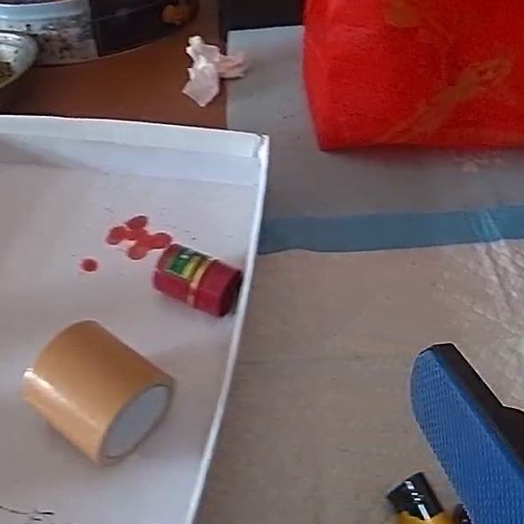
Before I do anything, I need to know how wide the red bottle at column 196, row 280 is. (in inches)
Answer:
1.1 in
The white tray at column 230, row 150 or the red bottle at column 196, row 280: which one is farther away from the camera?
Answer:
the white tray
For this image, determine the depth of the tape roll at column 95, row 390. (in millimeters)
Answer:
221 mm
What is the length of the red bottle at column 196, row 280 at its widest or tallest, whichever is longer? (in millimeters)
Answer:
46 mm
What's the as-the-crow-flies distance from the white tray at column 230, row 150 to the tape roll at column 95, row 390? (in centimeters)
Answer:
19.6 cm
